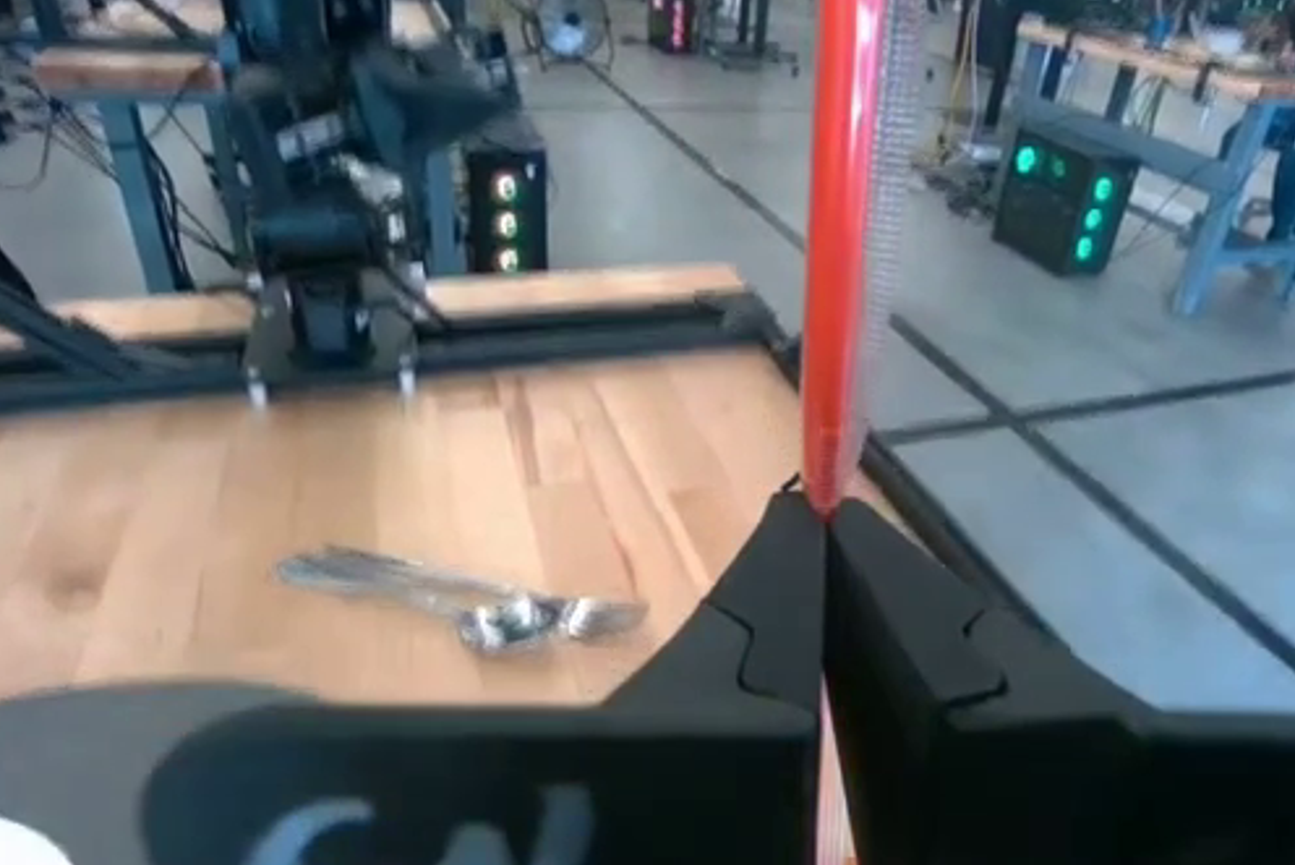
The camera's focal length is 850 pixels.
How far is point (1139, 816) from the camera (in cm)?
3.7
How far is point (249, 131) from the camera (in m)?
0.502
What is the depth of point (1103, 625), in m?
1.863
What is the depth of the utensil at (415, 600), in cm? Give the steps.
Actual size ≈ 20.5 cm
Opposite edges: (281, 575), (609, 637)
Size in the image = √((609 − 281)² + (637 − 575)²) = 334 px
Depth = focal length × actual size / size in the image = 850 × 20.5 / 334 = 52.2 cm
